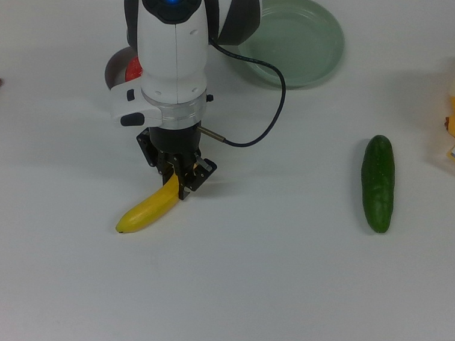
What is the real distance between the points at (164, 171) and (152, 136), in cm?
10.2
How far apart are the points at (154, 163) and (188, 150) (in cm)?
10.3
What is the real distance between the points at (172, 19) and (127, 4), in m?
0.117
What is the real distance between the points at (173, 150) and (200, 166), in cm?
5.5
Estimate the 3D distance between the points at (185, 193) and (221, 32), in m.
0.265
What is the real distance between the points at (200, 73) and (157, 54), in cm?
6.6
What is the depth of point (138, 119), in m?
0.698
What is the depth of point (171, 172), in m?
0.856
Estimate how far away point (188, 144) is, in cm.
74.2
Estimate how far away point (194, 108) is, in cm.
68.9
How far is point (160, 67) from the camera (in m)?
0.633
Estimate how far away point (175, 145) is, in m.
0.736
